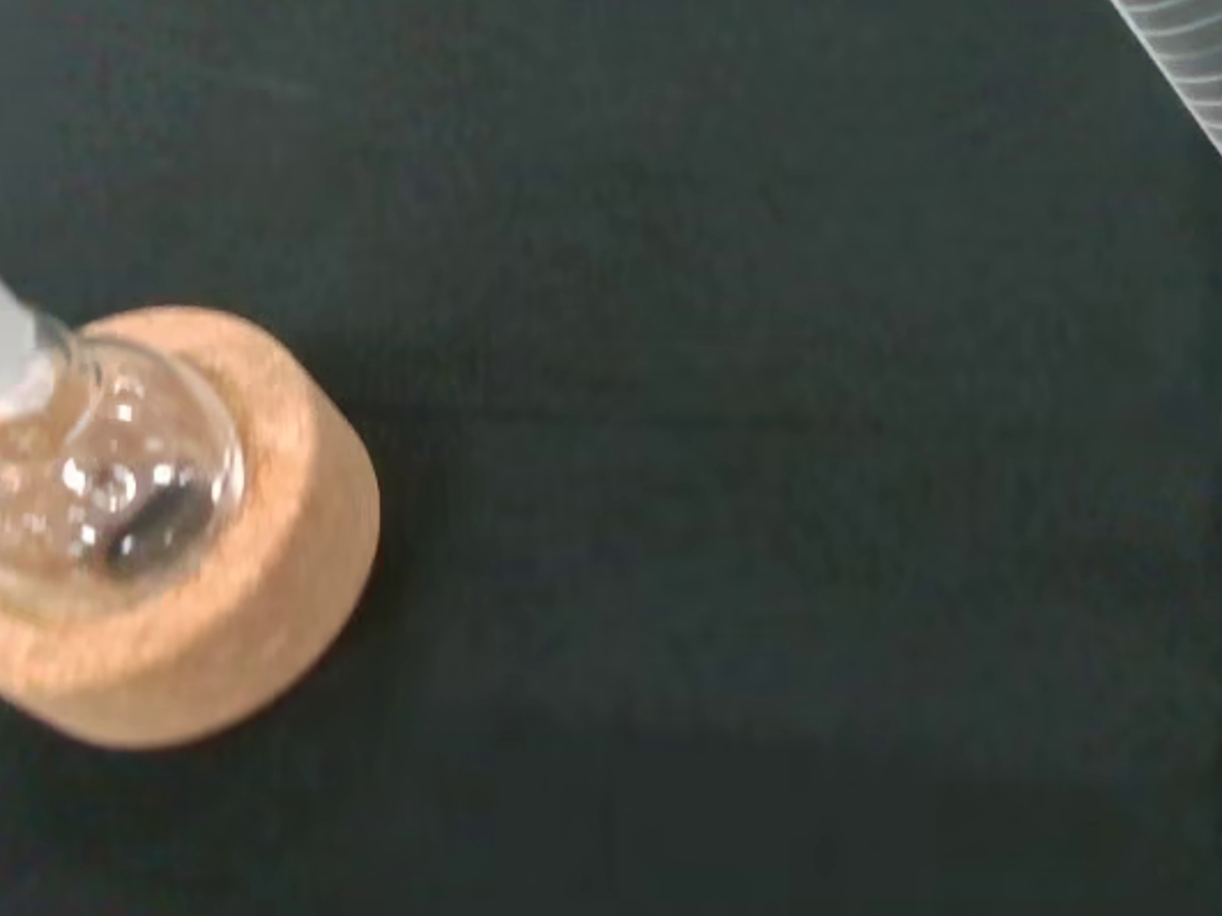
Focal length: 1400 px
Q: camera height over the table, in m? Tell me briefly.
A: It's 0.231 meters up.
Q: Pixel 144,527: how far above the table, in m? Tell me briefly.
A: Its height is 0.037 meters.
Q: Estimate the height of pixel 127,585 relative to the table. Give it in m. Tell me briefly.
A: Its height is 0.033 meters.
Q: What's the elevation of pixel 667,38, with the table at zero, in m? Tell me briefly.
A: It's 0.000 meters up.
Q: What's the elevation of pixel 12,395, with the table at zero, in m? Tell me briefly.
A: Its height is 0.066 meters.
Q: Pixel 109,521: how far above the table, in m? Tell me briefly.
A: Its height is 0.040 meters.
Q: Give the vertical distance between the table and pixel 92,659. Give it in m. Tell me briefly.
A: It's 0.030 meters up.
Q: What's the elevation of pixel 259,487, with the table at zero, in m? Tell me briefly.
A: Its height is 0.031 meters.
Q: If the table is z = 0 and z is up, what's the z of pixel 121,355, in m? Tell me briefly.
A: It's 0.053 meters up.
